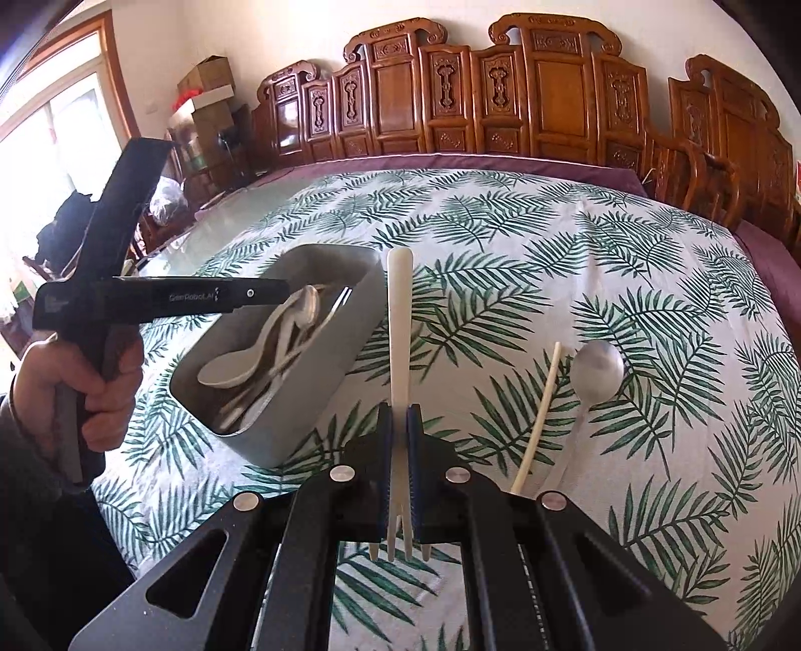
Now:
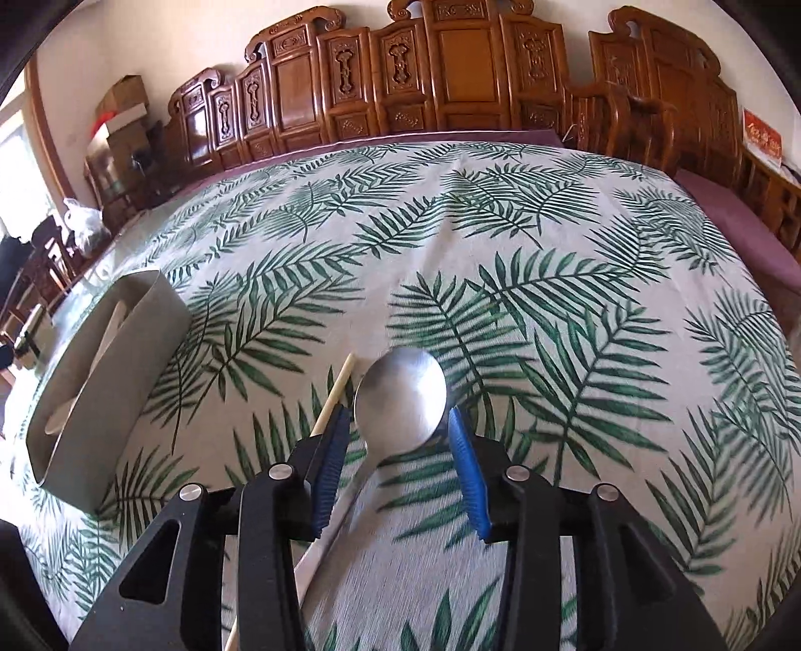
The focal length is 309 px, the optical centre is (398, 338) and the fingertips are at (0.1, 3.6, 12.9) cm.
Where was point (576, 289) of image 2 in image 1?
[675, 319]
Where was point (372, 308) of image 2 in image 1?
[560, 313]
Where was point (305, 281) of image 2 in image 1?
[500, 284]
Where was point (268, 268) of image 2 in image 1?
[458, 267]
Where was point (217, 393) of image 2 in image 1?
[447, 360]
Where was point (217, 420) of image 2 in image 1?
[454, 380]
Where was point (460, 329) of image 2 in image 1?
[617, 335]
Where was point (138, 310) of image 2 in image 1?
[367, 281]
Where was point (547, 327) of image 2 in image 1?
[662, 341]
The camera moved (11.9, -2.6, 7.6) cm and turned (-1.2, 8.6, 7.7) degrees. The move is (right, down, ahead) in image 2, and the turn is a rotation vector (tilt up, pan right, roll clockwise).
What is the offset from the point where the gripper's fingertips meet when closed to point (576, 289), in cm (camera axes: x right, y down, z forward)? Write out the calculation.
Same point in image 1: (675, 319)
Lens distortion: too large to triangulate
Depth by eye: about 17.7 cm
Right of the camera: about 11.7 cm
Down from the camera: about -3.2 cm
From the fingertips = (right, down, depth) - fingertips = (11.7, -3.2, 17.7) - (0.1, 3.6, 12.9) = (11.6, -6.8, 4.8) cm
Would closing now pinch that exact spot? no
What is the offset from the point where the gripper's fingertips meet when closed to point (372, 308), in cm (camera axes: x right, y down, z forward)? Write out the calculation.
Same point in image 1: (560, 313)
Lens distortion: too large to triangulate
Depth by eye: about 19.2 cm
Right of the camera = (x - centre x) * depth / focal length = (372 - 398) * 19.2 / 309 = -1.6 cm
Down from the camera = (y - centre y) * depth / focal length = (308 - 338) * 19.2 / 309 = -1.9 cm
From the fingertips = (right, down, depth) - fingertips = (-1.6, -1.9, 19.2) - (0.1, 3.6, 12.9) = (-1.7, -5.5, 6.3) cm
Would closing now pinch that exact spot? no
